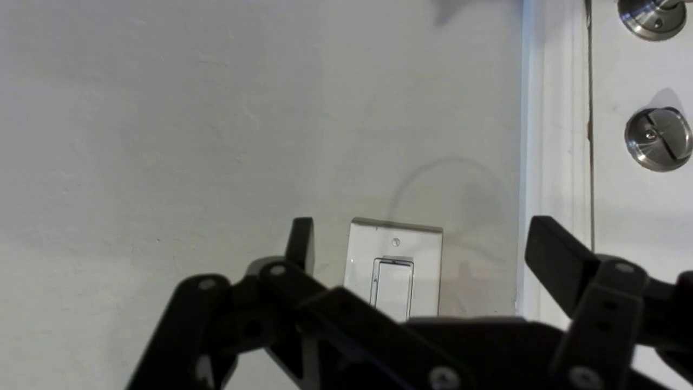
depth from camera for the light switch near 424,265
13.1 in
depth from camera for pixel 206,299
3.9 in
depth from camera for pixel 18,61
14.4 in
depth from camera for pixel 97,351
12.7 in
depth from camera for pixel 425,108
14.6 in
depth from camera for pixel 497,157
14.3 in
